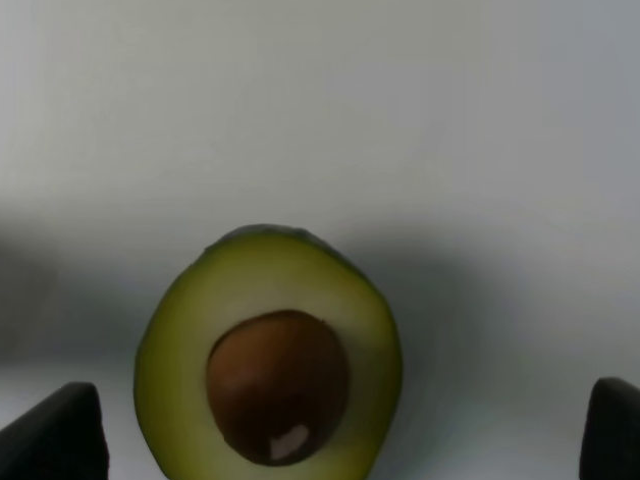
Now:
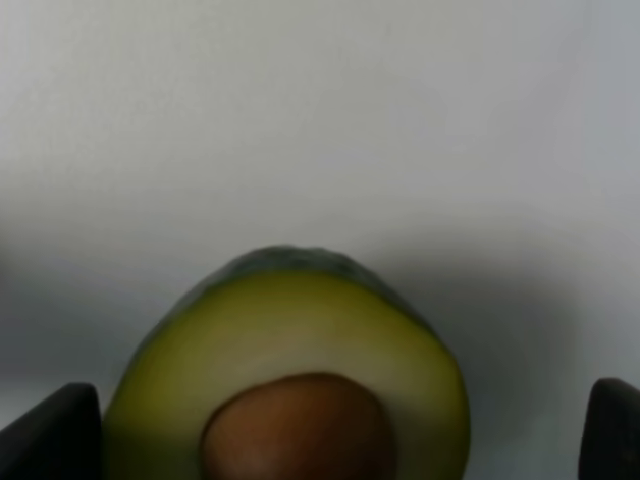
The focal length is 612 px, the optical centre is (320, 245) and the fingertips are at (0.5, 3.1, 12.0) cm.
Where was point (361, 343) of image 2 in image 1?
[315, 287]
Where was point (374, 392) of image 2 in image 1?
[327, 324]
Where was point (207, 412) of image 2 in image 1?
[210, 343]
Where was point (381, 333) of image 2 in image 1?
[329, 279]
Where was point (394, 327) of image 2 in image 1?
[339, 275]
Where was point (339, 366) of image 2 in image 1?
[301, 305]
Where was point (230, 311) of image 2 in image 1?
[223, 265]
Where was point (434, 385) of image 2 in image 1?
[372, 318]
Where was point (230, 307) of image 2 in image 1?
[223, 262]
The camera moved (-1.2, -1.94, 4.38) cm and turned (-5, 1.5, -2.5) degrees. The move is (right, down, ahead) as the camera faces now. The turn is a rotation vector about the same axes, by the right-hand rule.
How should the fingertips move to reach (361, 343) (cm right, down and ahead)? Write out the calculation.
Match in image 1: (315, 287)
Lens distortion: small
Without the rotation = (315, 287) rotated by (5, -1.5, 2.5) degrees = (298, 233)
Parallax in y = 233 − 343 = -110 px
Pixels from centre = 233 − 245 = -12 px
Depth = (focal length × move down − pixels from centre × move ahead) ÷ parallax = (612 × (-1.94) − (-12) × 4.38) ÷ (-110) = (-1187.28 − (-52.56)) ÷ (-110) = -1134.72 ÷ (-110) = 10.3 cm
Right of the camera = (x − centre x) × depth ÷ focal length = (361 − 320) × 10.3 ÷ 612 = 0.7 cm
Down from the camera = (y − centre y) × depth ÷ focal length = (343 − 245) × 10.3 ÷ 612 = 1.6 cm
Offset = (right, down, depth) − fingertips = (0.7, 1.6, 10.3) − (0.5, 3.1, 12.0) = (0.2, -1.5, -1.7) cm
Would the fingertips close on that exact spot? no
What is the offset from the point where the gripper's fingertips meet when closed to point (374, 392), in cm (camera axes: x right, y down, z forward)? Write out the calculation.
Match in image 1: (327, 324)
Lens distortion: small
Without the rotation = (327, 324) rotated by (5, -1.5, 2.5) degrees = (309, 270)
Parallax in y = 270 − 392 = -122 px
Pixels from centre = 270 − 245 = 25 px
Depth = (focal length × move down − pixels from centre × move ahead) ÷ parallax = (612 × (-1.94) − 25 × 4.38) ÷ (-122) = (-1187.28 − 109.5) ÷ (-122) = -1296.78 ÷ (-122) = 10.6 cm
Right of the camera = (x − centre x) × depth ÷ focal length = (374 − 320) × 10.6 ÷ 612 = 0.9 cm
Down from the camera = (y − centre y) × depth ÷ focal length = (392 − 245) × 10.6 ÷ 612 = 2.5 cm
Offset = (right, down, depth) − fingertips = (0.9, 2.5, 10.6) − (0.5, 3.1, 12.0) = (0.4, -0.6, -1.4) cm
Would the fingertips close on that exact spot? yes
